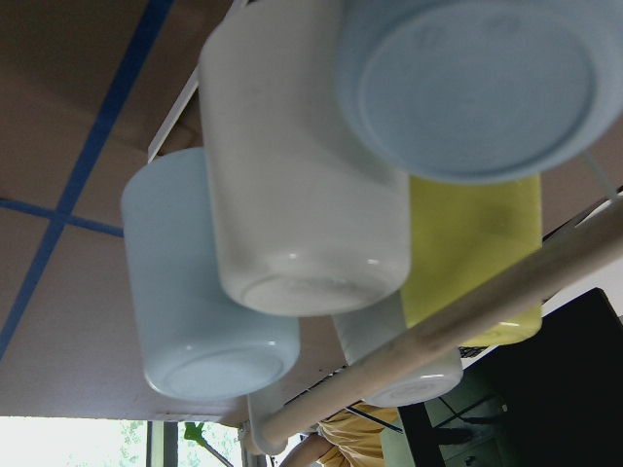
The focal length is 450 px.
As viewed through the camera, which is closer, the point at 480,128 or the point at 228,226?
the point at 480,128

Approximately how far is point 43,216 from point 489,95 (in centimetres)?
31.4

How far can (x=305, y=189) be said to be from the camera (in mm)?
121

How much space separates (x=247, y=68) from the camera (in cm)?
13.1

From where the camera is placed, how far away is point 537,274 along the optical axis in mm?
132

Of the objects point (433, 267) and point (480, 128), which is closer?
point (480, 128)

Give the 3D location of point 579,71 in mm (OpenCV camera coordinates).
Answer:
(51, -31, 86)

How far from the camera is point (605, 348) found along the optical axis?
47.3 centimetres

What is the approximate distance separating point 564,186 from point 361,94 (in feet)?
1.229

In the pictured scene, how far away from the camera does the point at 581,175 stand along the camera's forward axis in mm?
397

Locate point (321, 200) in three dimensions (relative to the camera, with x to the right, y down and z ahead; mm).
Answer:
(2, -8, 121)

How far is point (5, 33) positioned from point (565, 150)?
0.818ft

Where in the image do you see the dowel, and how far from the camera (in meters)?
(468, 322), 0.147 meters

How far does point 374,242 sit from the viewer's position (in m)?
0.129

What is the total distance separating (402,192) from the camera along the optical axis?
0.436ft

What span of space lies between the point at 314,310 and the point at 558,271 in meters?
0.075

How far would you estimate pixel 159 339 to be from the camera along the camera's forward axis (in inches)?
6.39

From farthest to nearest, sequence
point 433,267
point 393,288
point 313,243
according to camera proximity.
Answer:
point 433,267 > point 393,288 > point 313,243
